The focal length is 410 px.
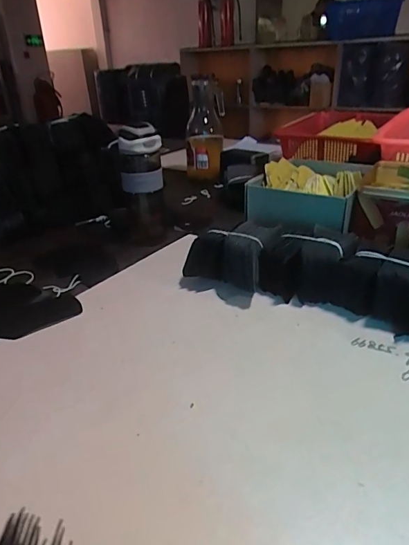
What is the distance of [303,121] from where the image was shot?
1.266 m

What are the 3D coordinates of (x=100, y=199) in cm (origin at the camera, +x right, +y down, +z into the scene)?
(-23.5, -16.5, 92.3)

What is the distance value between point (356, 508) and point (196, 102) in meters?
0.990

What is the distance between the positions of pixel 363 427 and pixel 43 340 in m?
0.402

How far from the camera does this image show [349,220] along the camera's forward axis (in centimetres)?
71.1

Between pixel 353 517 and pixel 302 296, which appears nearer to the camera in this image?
pixel 353 517

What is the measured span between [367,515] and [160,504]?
0.167 m

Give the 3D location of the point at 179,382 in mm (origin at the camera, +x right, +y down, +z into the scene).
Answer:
(-28, 124, 462)

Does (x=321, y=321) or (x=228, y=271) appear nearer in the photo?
(x=321, y=321)

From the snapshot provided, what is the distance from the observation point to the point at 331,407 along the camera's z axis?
0.427 m

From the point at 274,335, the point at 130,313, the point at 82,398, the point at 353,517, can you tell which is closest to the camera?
the point at 353,517

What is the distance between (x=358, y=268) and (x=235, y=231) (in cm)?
19.0

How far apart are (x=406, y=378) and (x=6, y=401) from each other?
0.446 m

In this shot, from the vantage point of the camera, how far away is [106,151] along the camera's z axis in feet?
3.096

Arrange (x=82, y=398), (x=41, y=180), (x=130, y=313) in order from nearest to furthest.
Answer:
(x=82, y=398)
(x=130, y=313)
(x=41, y=180)

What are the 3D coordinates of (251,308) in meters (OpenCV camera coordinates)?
(0.067, 0.052, 0.586)

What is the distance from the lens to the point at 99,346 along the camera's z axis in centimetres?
52.7

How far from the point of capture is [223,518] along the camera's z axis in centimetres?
33.8

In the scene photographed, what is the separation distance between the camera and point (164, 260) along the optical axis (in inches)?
28.89

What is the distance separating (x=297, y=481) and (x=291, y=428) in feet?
0.176

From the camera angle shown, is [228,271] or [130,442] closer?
[130,442]

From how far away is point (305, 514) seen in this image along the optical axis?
0.335 metres

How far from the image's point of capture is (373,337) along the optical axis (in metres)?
0.521
